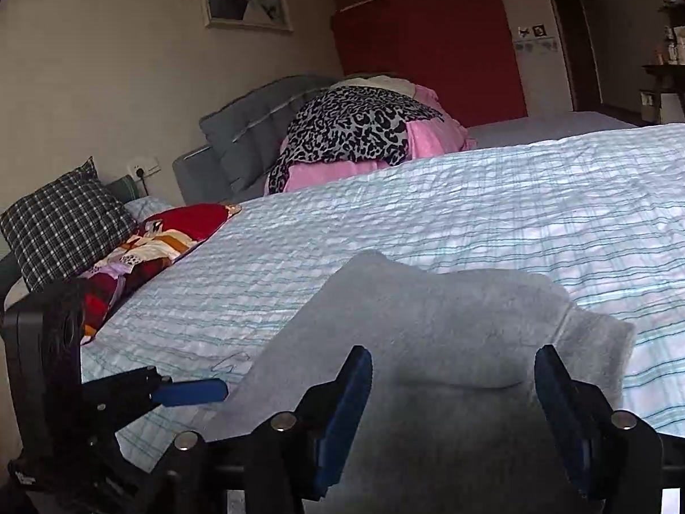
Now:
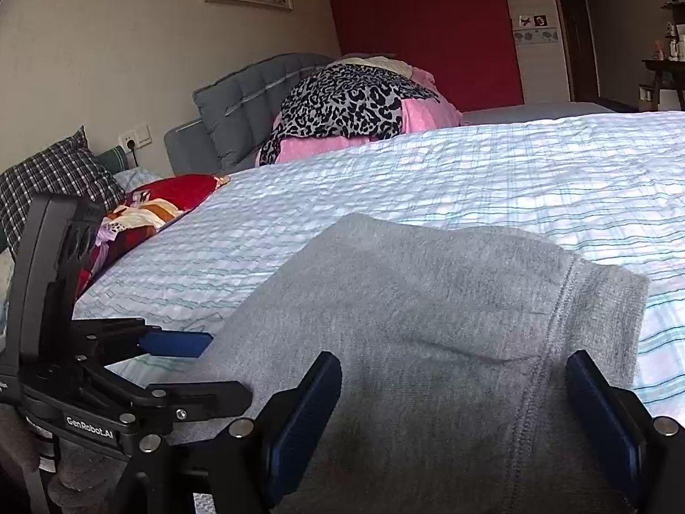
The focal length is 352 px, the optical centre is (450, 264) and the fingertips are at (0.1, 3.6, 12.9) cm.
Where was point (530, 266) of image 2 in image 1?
[529, 308]
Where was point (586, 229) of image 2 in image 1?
[588, 261]
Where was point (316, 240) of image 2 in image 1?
[332, 280]
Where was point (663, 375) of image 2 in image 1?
[653, 408]
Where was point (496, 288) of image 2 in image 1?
[496, 326]
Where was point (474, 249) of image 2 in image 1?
[478, 292]
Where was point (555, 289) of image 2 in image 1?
[551, 328]
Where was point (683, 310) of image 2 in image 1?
[674, 344]
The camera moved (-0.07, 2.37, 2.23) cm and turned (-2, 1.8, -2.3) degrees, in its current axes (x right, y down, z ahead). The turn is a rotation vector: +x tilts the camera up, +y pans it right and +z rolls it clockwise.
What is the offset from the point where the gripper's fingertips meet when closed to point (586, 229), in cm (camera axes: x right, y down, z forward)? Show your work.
In image 1: (588, 261)
Lens distortion: too large to triangulate
Estimated depth ≈ 31.6 cm
Right of the camera ≈ 13.0 cm
Down from the camera ≈ -3.3 cm
Offset = (right, down, depth) − fingertips = (13.0, -3.3, 31.6) − (0.1, 3.6, 12.9) = (12.9, -6.9, 18.7) cm
Between the fingers? no
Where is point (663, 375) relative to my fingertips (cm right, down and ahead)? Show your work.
In image 1: (653, 408)
Lens distortion: too large to triangulate
Estimated depth ≈ 14.2 cm
Right of the camera ≈ 10.4 cm
Down from the camera ≈ 5.4 cm
Offset = (right, down, depth) − fingertips = (10.4, 5.4, 14.2) − (0.1, 3.6, 12.9) = (10.3, 1.8, 1.3) cm
Between the fingers? no
